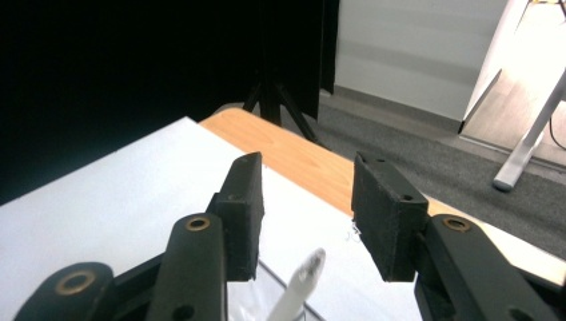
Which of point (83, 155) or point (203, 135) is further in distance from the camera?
point (83, 155)

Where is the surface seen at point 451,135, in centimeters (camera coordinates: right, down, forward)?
(84.6, -12.1, 144.1)

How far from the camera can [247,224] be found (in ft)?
0.240

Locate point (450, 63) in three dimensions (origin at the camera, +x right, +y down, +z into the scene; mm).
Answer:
(763, -437, 1308)

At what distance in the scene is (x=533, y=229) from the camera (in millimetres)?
1013

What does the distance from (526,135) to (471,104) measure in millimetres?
264

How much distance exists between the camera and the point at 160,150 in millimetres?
423

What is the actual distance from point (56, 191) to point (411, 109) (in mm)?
1557

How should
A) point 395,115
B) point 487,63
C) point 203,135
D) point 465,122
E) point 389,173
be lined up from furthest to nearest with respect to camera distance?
point 395,115
point 465,122
point 487,63
point 203,135
point 389,173

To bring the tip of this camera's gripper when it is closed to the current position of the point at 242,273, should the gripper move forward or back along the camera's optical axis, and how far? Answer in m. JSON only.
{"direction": "back", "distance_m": 0.035}

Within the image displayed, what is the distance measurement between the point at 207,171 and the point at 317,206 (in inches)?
6.02

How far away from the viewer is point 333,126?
1571mm

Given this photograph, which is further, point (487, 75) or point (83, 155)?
point (487, 75)

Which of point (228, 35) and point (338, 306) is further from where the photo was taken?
point (228, 35)

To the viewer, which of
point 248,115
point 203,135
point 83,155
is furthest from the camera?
point 83,155

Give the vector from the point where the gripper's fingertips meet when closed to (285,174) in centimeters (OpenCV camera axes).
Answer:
(-0.5, 1.3, 28.5)

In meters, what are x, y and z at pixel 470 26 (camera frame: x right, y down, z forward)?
(0.776, -0.551, 1.187)

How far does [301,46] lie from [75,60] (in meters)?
0.803

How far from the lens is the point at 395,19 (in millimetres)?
1356

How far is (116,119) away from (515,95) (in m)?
2.071

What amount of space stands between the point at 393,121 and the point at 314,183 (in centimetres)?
134.1

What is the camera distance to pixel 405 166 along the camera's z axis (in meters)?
1.297

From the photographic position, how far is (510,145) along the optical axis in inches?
53.53

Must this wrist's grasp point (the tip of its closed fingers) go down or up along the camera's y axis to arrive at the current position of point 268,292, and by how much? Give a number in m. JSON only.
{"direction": "down", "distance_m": 0.109}

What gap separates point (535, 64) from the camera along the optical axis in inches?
79.40

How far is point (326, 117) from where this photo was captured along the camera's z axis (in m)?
1.652

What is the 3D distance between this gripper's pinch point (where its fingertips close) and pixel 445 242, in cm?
5.8
